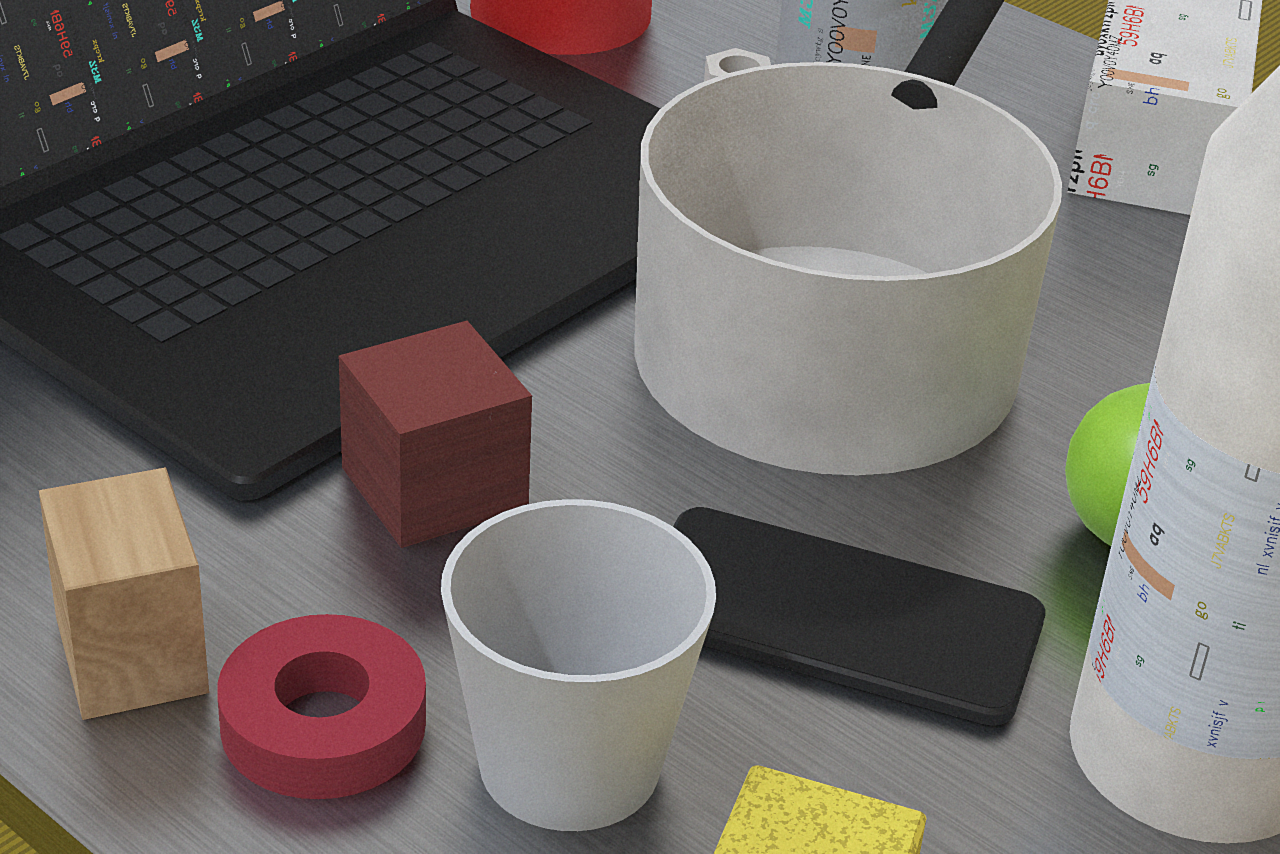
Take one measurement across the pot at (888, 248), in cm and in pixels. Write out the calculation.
Physical size ≈ 18.0 cm
Edges: (635, 329), (1060, 194)
Size in pixels = √((1060 − 635)² + (329 − 194)²) = 446 px
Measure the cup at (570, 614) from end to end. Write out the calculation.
Physical size ≈ 10.7 cm
Edges: (506, 810), (607, 502)
Size in pixels = √((607 − 506)² + (810 − 502)²) = 324 px
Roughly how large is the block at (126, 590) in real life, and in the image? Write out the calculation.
Physical size ≈ 7.9 cm
Edges: (106, 478), (148, 705)
Size in pixels = √((148 − 106)² + (705 − 478)²) = 231 px
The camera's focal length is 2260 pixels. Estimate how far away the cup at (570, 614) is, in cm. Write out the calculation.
Depth = focal length × physical size / size in pixels = 2260 × 10.7 / 324 = 74.6 cm
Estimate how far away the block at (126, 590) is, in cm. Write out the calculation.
Depth = focal length × physical size / size in pixels = 2260 × 7.9 / 231 = 77.3 cm
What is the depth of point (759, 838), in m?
0.71
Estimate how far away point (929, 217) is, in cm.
100.1
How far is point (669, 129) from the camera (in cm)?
94.3
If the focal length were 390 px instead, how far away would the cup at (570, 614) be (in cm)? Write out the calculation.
Depth = focal length × physical size / size in pixels = 390 × 10.7 / 324 = 12.9 cm
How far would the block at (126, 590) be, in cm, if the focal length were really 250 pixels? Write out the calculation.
Depth = focal length × physical size / size in pixels = 250 × 7.9 / 231 = 8.5 cm
